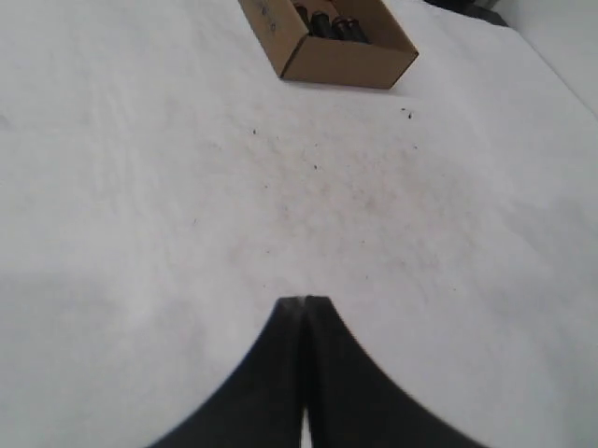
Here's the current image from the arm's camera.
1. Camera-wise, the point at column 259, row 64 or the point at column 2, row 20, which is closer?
the point at column 2, row 20
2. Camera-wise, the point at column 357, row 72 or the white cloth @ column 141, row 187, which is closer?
the white cloth @ column 141, row 187
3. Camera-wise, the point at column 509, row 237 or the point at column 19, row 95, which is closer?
the point at column 19, row 95
